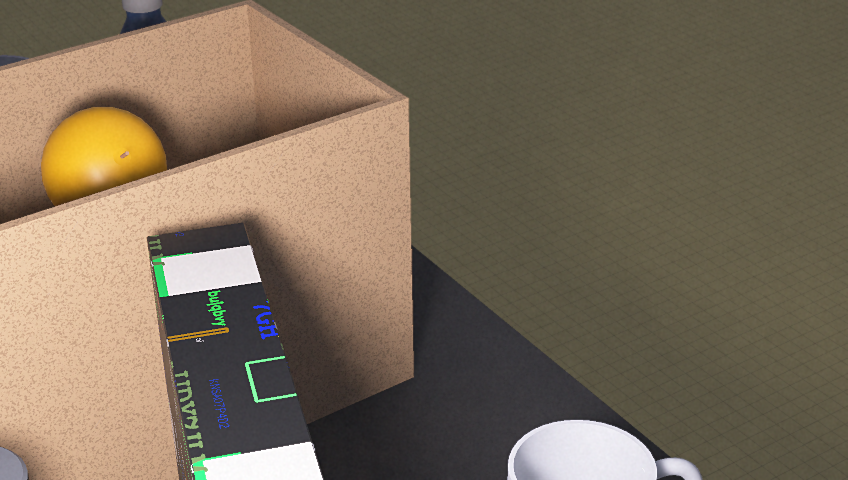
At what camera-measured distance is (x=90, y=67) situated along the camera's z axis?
0.983 metres

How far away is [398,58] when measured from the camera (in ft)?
10.219

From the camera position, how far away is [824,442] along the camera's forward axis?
201.8 centimetres

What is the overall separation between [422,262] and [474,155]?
5.268 feet

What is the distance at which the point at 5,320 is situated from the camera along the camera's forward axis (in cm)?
80.0

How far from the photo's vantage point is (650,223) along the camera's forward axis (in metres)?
2.522

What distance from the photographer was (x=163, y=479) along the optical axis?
0.922 meters

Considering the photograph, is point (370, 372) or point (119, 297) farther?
point (370, 372)

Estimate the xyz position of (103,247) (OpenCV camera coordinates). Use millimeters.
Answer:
(-182, 4, 818)

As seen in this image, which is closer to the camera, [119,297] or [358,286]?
[119,297]

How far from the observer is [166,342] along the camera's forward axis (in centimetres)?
72.9

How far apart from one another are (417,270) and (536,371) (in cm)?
15.8

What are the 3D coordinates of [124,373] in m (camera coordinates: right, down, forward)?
(-0.180, 0.080, 0.866)

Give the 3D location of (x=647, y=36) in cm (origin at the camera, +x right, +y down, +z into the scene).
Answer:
(49.7, -45.2, 319.7)

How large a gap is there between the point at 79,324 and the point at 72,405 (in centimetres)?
5.5

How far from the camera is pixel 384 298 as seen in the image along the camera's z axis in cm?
96.9

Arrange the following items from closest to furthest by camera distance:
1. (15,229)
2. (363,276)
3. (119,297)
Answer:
(15,229), (119,297), (363,276)

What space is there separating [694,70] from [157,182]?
2.364 m

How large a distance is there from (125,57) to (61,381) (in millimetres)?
260

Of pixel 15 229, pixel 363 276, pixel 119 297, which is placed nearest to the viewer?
pixel 15 229

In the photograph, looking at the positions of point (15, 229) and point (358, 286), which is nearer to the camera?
point (15, 229)

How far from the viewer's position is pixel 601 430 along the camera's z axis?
2.761 ft

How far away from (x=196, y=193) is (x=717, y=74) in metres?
2.336
